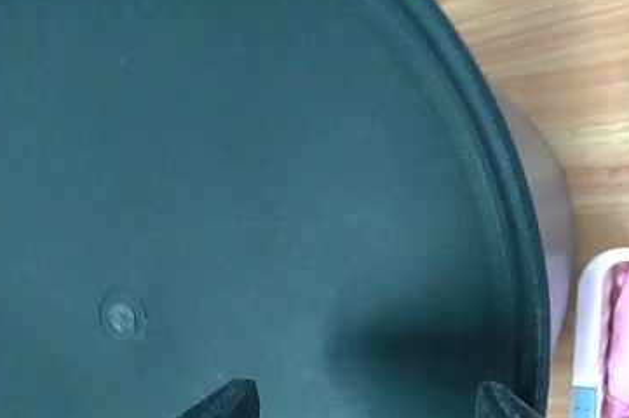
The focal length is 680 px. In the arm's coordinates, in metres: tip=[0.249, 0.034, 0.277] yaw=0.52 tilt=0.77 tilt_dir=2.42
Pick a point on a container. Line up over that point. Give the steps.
Container: at (155, 295)
Going straight down, the gripper lands at: (392, 375)
Offset right in the image ≈ -0.071 m
Offset up in the image ≈ 0.017 m
Image right, in the arm's axes = (cos(yaw), sin(yaw)) = (cos(0.52), sin(0.52)) = (0.868, 0.497)
Image up, in the arm's axes = (-sin(yaw), cos(yaw)) = (-0.497, 0.868)
Move = offset right × image right + offset up × image up = -0.071 × (0.868, 0.497) + 0.017 × (-0.497, 0.868) = (-0.070, -0.021) m
New position = tip + move = (0.249, 0.034) + (-0.070, -0.021) = (0.179, 0.013) m
Distance to move = √((-0.070)² + (-0.021)²) = 0.073 m
Lined up to begin with (within 0.02 m)? 0.073 ≥ 0.02, so no
